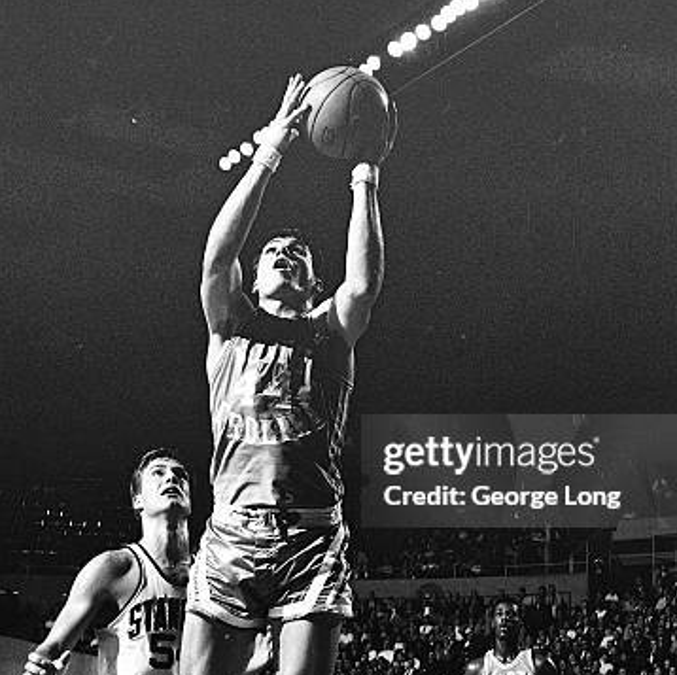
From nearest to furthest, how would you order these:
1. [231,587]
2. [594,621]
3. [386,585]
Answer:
[231,587] < [594,621] < [386,585]

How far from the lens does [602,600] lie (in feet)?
58.4

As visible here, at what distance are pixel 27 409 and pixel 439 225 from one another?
651 cm

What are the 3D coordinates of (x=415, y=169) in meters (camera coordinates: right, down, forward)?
(0.86, -1.90, 16.67)

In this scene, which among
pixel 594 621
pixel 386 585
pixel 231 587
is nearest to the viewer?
pixel 231 587

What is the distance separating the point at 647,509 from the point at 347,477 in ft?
12.0

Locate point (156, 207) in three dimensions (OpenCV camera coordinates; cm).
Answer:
(-218, -156, 1748)

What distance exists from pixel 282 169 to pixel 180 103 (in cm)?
202

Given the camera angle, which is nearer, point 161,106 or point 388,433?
point 161,106

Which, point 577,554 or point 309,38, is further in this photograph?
point 577,554

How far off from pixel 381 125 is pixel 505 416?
1325 cm

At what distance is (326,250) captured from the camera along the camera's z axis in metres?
17.4

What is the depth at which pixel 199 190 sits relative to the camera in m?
17.0

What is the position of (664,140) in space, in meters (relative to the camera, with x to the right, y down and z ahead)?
(3.41, -2.06, 15.58)

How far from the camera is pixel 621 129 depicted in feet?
50.4

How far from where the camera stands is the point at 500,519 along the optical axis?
57.3 ft

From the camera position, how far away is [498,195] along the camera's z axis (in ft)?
55.7

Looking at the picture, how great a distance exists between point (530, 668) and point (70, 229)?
11.5 m

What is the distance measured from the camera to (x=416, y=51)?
13.5 m

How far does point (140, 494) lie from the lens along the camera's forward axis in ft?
14.6

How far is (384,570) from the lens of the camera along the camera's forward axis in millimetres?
20521

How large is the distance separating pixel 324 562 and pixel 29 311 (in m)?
15.7
